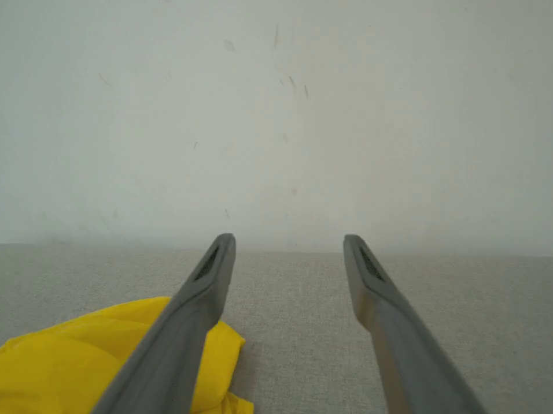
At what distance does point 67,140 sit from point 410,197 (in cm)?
56.0

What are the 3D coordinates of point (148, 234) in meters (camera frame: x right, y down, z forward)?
(-0.253, 0.055, 0.575)

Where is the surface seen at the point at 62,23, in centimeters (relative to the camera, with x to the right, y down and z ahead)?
(-28.9, -24.7, 38.2)

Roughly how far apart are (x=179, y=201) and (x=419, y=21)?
0.43m

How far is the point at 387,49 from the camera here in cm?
32.0

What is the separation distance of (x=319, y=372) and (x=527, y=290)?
228mm

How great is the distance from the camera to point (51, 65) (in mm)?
418

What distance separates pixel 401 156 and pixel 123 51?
0.40 metres

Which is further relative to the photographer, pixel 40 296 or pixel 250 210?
pixel 250 210

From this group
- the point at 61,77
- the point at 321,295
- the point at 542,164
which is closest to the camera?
the point at 321,295

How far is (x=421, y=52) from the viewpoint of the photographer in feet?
1.03

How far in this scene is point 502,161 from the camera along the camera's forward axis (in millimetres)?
358

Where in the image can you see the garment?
(66, 362)

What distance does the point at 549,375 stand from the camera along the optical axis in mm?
194

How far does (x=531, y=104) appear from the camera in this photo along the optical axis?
12.45 inches

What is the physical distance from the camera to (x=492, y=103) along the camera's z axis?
32.5 cm

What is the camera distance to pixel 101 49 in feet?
1.28

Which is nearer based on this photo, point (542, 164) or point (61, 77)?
point (542, 164)
